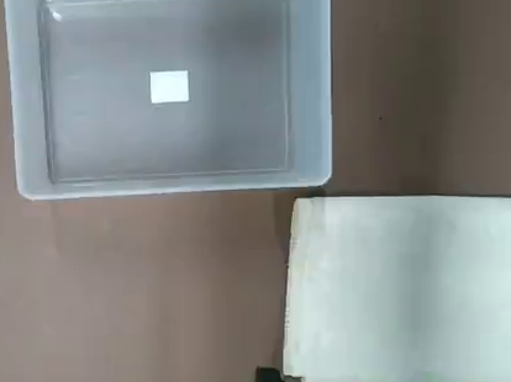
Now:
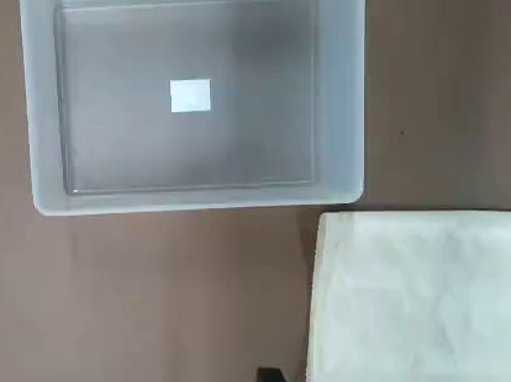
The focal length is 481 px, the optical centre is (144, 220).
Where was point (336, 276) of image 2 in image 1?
[312, 259]
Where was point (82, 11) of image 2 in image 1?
[66, 6]
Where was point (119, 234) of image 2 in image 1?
[102, 221]
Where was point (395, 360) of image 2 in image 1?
[370, 340]
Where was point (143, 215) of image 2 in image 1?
[126, 201]
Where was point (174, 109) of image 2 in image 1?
[154, 99]
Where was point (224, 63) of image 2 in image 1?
[201, 55]
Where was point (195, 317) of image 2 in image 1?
[177, 301]
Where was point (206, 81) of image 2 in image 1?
[184, 72]
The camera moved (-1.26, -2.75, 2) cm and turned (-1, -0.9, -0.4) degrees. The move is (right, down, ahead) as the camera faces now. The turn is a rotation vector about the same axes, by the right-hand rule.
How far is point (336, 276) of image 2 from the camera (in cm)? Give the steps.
Same point in image 1: (312, 259)
Lens distortion: small
Corrected for the turn = (312, 259) rotated by (1, 0.9, 0.4) degrees = (320, 252)
Shift in y = 252 − 276 = -24 px
Pixels from centre = 252 − 220 = 32 px
Depth = (focal length × move down − pixels from centre × move ahead) / shift = (481 × (-2.75) − 32 × 2) / (-24) = (-1322.75 − 64) / (-24) = -1386.75 / (-24) = 57.8 cm
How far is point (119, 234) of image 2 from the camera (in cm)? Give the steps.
Same point in image 1: (102, 221)
Lens distortion: small
Corrected for the turn = (102, 221) rotated by (1, 0.9, 0.4) degrees = (110, 212)
Shift in y = 212 − 234 = -22 px
Pixels from centre = 212 − 220 = -8 px
Depth = (focal length × move down − pixels from centre × move ahead) / shift = (481 × (-2.75) − (-8) × 2) / (-22) = (-1322.75 − (-16)) / (-22) = -1306.75 / (-22) = 59.4 cm
